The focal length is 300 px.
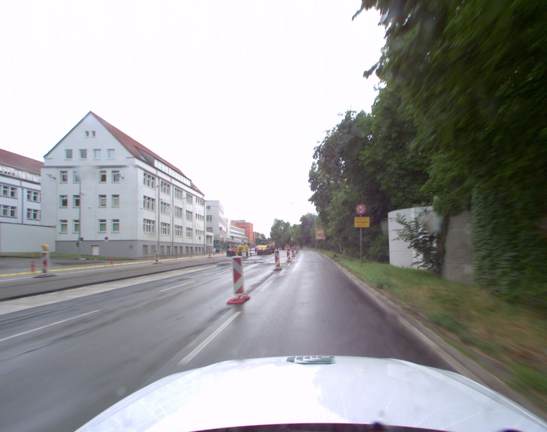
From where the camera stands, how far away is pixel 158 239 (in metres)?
54.1

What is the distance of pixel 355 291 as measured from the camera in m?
9.22

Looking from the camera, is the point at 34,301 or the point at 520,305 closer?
the point at 520,305

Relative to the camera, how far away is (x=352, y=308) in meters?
6.72

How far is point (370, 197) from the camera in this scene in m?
25.0

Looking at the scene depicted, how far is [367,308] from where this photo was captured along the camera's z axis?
6628 mm

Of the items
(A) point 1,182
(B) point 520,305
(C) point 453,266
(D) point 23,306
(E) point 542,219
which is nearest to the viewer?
(B) point 520,305

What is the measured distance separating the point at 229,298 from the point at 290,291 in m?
2.10

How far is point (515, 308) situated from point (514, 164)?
2.97m

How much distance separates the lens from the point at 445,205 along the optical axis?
12340 mm

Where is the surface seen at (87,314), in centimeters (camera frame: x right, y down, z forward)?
(-434, 232, 735)

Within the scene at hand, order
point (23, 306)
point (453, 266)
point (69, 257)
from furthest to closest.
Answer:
point (69, 257) → point (453, 266) → point (23, 306)

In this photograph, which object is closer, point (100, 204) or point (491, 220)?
point (491, 220)

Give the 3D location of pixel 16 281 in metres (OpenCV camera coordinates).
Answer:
(-11.11, 2.93, 14.15)

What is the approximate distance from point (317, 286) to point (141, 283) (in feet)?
25.1

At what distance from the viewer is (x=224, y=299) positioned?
332 inches

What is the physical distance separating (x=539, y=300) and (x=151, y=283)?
43.5 ft

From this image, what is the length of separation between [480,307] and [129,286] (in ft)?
39.7

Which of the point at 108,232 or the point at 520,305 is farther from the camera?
the point at 108,232

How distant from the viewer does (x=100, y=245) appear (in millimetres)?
48005

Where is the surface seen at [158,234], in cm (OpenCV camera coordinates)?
(-1965, 347, 5417)

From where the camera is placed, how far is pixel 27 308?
28.1ft

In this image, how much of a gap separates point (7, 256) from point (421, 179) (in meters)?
49.5
